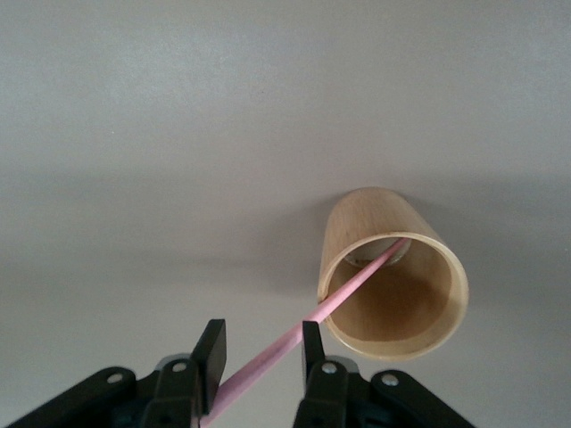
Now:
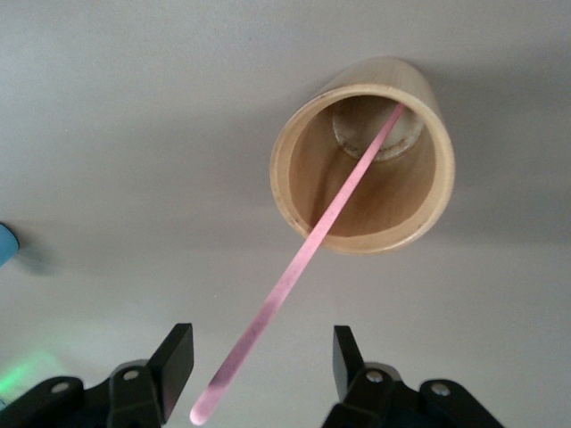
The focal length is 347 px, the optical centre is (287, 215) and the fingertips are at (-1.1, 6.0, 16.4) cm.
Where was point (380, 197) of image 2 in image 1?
[387, 305]
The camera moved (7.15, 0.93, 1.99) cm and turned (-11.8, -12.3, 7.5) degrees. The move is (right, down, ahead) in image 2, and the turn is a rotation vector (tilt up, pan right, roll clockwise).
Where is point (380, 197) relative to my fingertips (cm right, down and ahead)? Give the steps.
Match in image 1: (387, 305)
Lens distortion: small
Without the rotation = (387, 305) rotated by (11.8, 12.3, -7.5) degrees = (477, 217)
Disparity in x = 477 − 380 = 97 px
Pixels from centre = 477 − 287 = 190 px
Depth = (focal length × move right − pixels from centre × move ahead) ÷ disparity = (347 × 7.15 − 190 × 1.99) ÷ 97 = (2481.05 − 378.1) ÷ 97 = 2102.95 ÷ 97 = 21.7 cm
Right of the camera = (x − centre x) × depth ÷ focal length = (380 − 287) × 21.7 ÷ 347 = 5.8 cm
Down from the camera = (y − centre y) × depth ÷ focal length = (197 − 215) × 21.7 ÷ 347 = -1.1 cm
Offset = (right, down, depth) − fingertips = (5.8, -1.1, 21.7) − (-1.1, 6.0, 16.4) = (6.9, -7.1, 5.3) cm
Between the fingers? no
